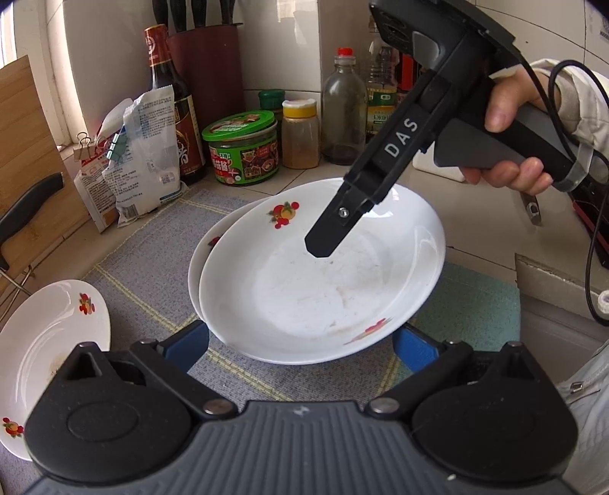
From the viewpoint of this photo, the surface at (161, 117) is 0.284 metres away.
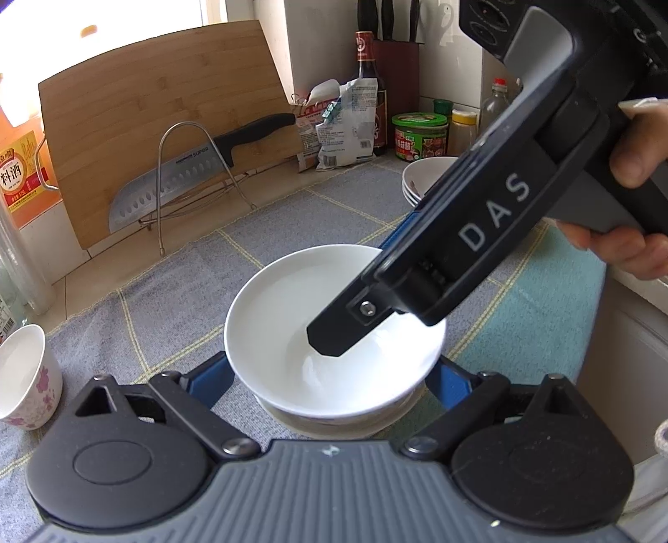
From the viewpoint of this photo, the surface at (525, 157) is 0.052 metres away.
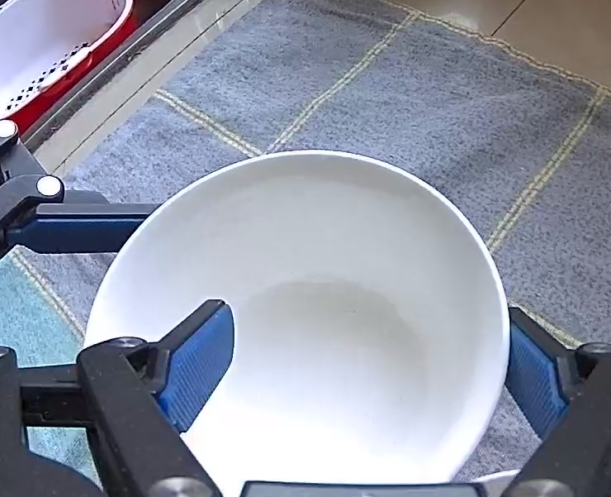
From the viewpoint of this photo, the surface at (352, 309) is 0.156 metres away.
